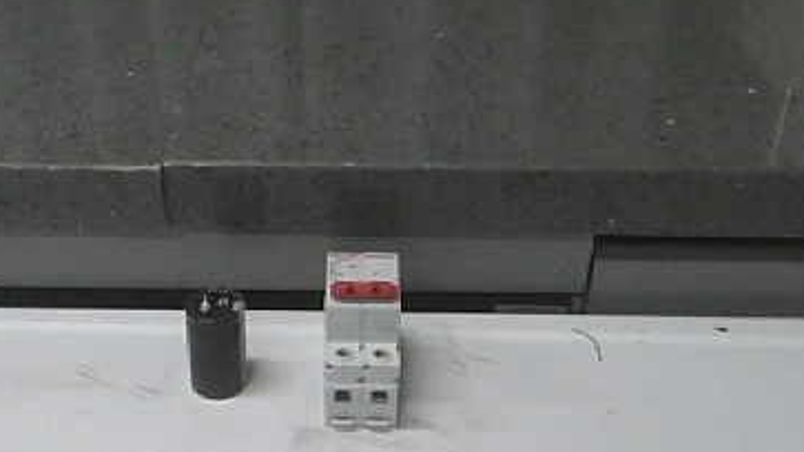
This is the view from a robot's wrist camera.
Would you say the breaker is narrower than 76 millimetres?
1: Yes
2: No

1

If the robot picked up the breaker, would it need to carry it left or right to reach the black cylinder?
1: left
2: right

1

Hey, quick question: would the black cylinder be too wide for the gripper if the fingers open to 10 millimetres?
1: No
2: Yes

2

